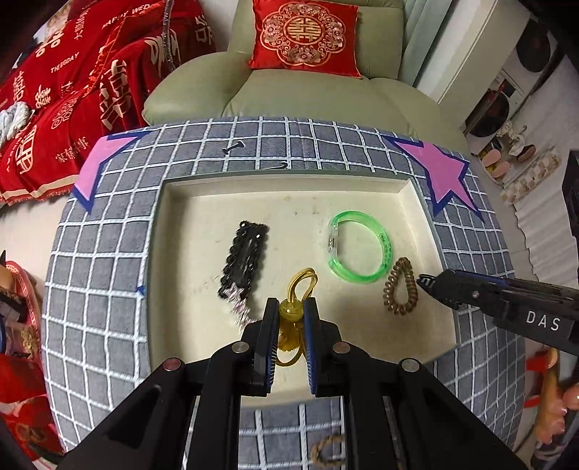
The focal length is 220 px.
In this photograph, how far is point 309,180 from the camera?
23.9 centimetres

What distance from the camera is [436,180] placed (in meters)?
0.311

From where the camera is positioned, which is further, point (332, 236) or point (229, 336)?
point (332, 236)

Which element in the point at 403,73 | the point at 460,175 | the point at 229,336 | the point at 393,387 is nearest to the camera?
the point at 393,387

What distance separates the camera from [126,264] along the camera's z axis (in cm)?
19.1

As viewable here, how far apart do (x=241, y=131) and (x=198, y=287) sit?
22.6 centimetres

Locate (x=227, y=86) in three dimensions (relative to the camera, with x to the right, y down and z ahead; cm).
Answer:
(-18.1, -44.8, 48.4)

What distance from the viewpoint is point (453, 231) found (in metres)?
0.273

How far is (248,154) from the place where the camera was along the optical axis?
269 mm

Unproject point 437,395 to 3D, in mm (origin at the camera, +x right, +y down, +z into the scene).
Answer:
(45, 46, 47)

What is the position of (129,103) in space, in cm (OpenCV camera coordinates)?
(-54.3, -48.0, 47.9)

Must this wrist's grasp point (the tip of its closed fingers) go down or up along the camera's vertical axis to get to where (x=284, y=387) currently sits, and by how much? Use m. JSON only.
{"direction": "down", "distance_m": 0.089}

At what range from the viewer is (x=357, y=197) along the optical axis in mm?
262

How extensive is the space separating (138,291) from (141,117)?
2.206 feet

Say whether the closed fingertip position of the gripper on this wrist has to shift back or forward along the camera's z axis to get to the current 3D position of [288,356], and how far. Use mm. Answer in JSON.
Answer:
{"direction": "forward", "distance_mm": 50}

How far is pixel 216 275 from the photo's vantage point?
0.657 ft

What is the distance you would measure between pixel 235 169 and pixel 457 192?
1.226ft

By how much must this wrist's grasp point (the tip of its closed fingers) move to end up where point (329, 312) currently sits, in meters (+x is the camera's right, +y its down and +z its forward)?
(0.035, 0.026, 0.070)

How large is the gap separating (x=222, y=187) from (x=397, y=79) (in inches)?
44.55

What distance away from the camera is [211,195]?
0.234 metres

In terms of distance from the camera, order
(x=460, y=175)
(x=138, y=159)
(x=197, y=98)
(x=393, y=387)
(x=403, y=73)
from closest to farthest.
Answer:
(x=393, y=387) < (x=138, y=159) < (x=460, y=175) < (x=197, y=98) < (x=403, y=73)

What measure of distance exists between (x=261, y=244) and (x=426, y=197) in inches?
9.89

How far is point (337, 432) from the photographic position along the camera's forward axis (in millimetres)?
157

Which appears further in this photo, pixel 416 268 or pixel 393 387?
pixel 416 268

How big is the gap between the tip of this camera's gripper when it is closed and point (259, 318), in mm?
73

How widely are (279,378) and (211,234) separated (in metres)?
0.153

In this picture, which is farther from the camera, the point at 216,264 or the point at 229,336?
the point at 216,264
